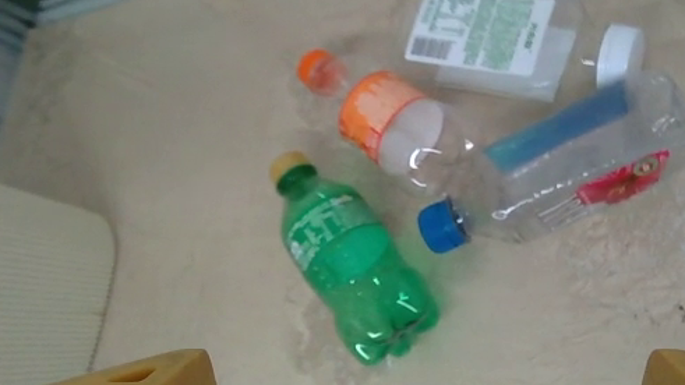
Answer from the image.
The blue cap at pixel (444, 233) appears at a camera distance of 12.9 inches.
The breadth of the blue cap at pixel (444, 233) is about 0.9 inches.
